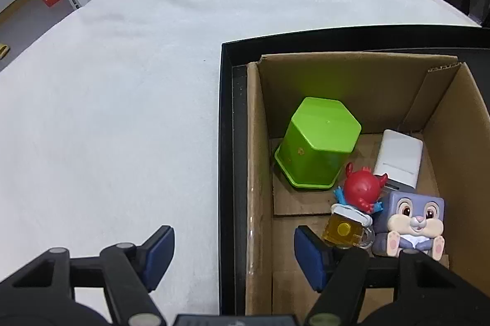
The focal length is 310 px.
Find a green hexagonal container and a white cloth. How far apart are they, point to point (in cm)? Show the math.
Green hexagonal container: pixel (317, 141), depth ≈ 19.9 cm
White cloth: pixel (94, 110), depth ≈ 36.4 cm
Gap in the image plane ≈ 24.1 cm
Depth gap = 36.4 - 19.9 = 16.5 cm
Total distance = √(gap in the image plane² + depth gap²) = √(24.1² + 16.5²) = 29.2 cm
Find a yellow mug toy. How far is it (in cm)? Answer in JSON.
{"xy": [346, 230], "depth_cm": 20.5}
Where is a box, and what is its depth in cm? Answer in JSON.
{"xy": [259, 172], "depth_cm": 17.5}
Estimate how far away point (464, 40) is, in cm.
27.5
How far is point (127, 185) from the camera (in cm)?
29.9
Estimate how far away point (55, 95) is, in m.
0.40
